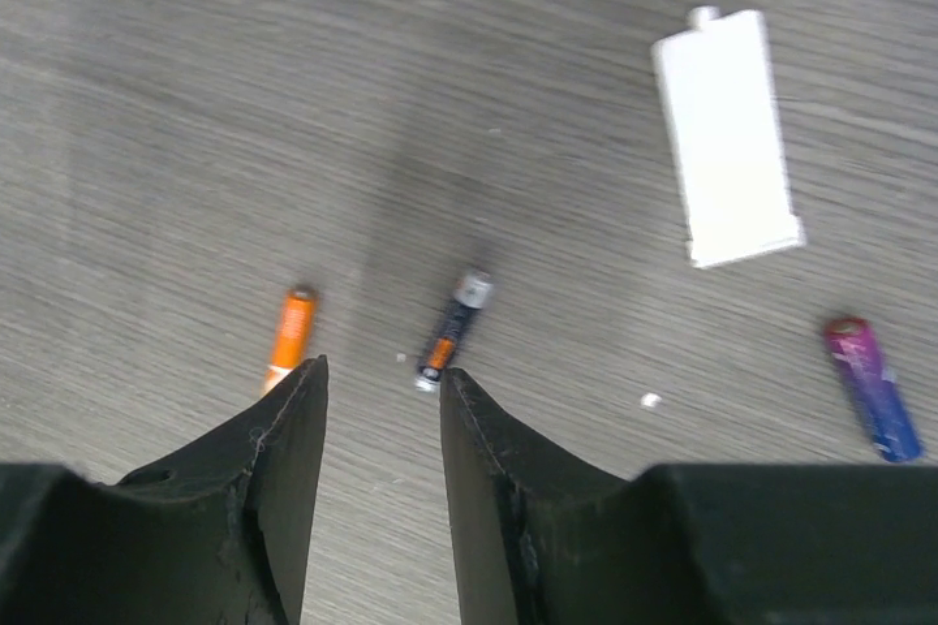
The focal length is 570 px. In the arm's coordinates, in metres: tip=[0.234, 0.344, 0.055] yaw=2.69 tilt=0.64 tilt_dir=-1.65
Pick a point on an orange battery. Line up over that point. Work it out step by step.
Orange battery: pixel (295, 326)
Where the gripper would land: (415, 330)
Gap right in the picture ≈ -0.040 m
Gap up in the picture ≈ 0.000 m
Picture right, in the arm's axes = (cos(yaw), sin(yaw)) = (cos(2.69), sin(2.69)) = (-0.900, 0.436)
Picture up, in the arm's axes = (-sin(yaw), cos(yaw)) = (-0.436, -0.900)
Move = gap right · picture right + gap up · picture up = -0.040 · (-0.900, 0.436) + 0.000 · (-0.436, -0.900) = (0.036, -0.017) m
Target = tip + move = (0.234, 0.344) + (0.036, -0.017) = (0.270, 0.327) m
Length of the move = √(0.036² + (-0.017)²) = 0.040 m
Already lined up (within 0.02 m)? 0.040 ≥ 0.02, so no
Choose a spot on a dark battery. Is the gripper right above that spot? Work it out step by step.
Dark battery: pixel (468, 302)
Where the gripper would land: (415, 330)
Gap right in the picture ≈ 0.018 m
Gap up in the picture ≈ 0.014 m
Picture right, in the arm's axes = (cos(yaw), sin(yaw)) = (cos(2.69), sin(2.69)) = (-0.900, 0.436)
Picture up, in the arm's axes = (-sin(yaw), cos(yaw)) = (-0.436, -0.900)
Move = gap right · picture right + gap up · picture up = 0.018 · (-0.900, 0.436) + 0.014 · (-0.436, -0.900) = (-0.022, -0.005) m
Target = tip + move = (0.234, 0.344) + (-0.022, -0.005) = (0.212, 0.339) m
Length of the move = √((-0.022)² + (-0.005)²) = 0.023 m
Lined up (within 0.02 m)? 0.023 ≥ 0.02, so no
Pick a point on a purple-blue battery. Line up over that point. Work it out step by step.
Purple-blue battery: pixel (851, 341)
Where the gripper would land: (415, 330)
Gap right in the picture ≈ 0.122 m
Gap up in the picture ≈ 0.010 m
Picture right, in the arm's axes = (cos(yaw), sin(yaw)) = (cos(2.69), sin(2.69)) = (-0.900, 0.436)
Picture up, in the arm's axes = (-sin(yaw), cos(yaw)) = (-0.436, -0.900)
Move = gap right · picture right + gap up · picture up = 0.122 · (-0.900, 0.436) + 0.010 · (-0.436, -0.900) = (-0.114, 0.044) m
Target = tip + move = (0.234, 0.344) + (-0.114, 0.044) = (0.120, 0.388) m
Length of the move = √((-0.114)² + 0.044²) = 0.122 m
Already lined up (within 0.02 m)? 0.122 ≥ 0.02, so no
